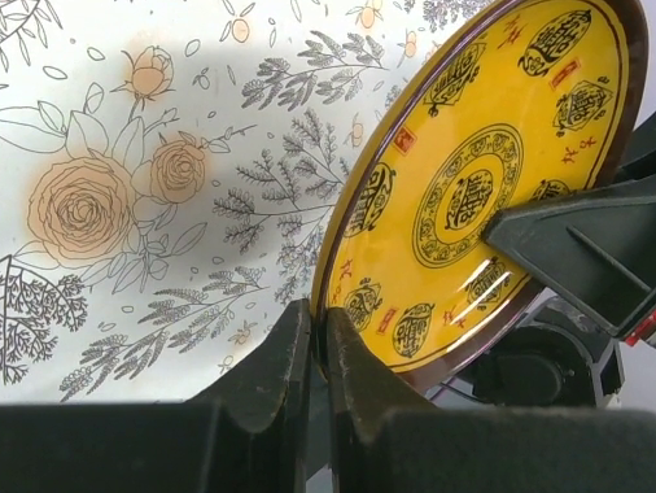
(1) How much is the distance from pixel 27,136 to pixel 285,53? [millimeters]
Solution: 120 mm.
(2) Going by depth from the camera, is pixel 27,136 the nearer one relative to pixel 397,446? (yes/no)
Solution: No.
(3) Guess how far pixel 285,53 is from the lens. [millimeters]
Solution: 236 mm.
